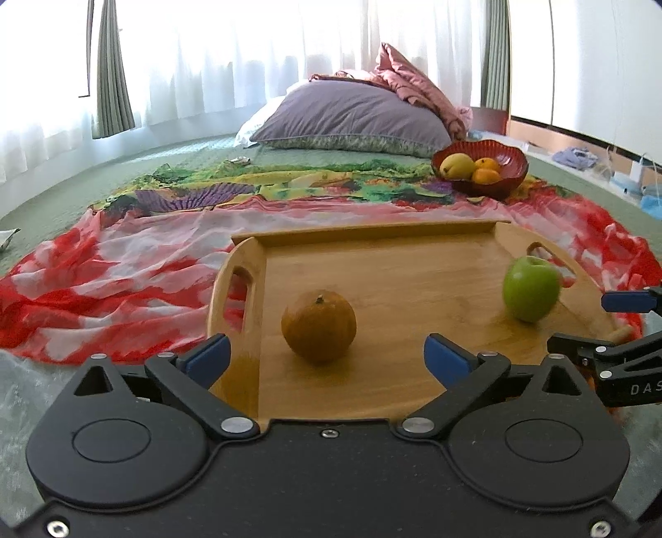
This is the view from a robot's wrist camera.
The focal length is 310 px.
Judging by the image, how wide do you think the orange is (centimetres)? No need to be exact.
5 centimetres

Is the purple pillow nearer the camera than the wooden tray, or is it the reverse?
the wooden tray

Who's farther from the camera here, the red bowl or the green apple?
the red bowl

